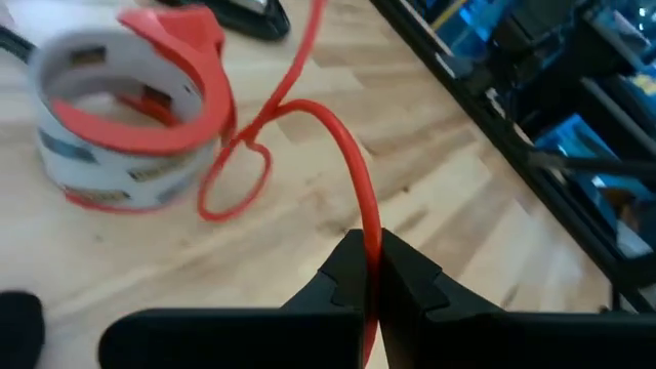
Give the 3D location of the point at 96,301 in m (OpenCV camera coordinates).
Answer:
(-0.109, 0.053, 0.153)

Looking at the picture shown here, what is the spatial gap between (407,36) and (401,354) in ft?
2.00

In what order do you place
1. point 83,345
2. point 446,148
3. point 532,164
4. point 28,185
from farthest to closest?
point 532,164 → point 446,148 → point 28,185 → point 83,345

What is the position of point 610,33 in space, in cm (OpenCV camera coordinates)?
(61.5, -34.0, 72.4)

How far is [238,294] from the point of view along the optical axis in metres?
0.19

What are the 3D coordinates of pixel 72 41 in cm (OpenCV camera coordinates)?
(-12.6, -7.1, 16.0)

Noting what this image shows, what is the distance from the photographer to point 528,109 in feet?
2.87

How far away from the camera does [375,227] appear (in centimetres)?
9.3

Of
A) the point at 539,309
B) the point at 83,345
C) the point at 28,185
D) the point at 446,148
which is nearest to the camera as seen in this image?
the point at 83,345

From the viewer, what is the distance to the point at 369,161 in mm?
332

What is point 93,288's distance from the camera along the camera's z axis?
6.11 inches

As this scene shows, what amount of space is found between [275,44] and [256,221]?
0.719 ft

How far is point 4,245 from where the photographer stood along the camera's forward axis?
0.15 m

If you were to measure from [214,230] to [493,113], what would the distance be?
52.4 centimetres

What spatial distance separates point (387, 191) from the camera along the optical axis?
12.66 inches

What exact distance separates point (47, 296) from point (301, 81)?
0.27 m

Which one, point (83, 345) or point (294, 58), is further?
point (294, 58)

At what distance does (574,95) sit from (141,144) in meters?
0.93

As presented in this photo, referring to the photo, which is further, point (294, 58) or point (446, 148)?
point (446, 148)

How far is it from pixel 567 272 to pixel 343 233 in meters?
0.36

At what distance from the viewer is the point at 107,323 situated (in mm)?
151

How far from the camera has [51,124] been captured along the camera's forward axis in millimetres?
137

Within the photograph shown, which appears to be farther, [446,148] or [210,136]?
[446,148]
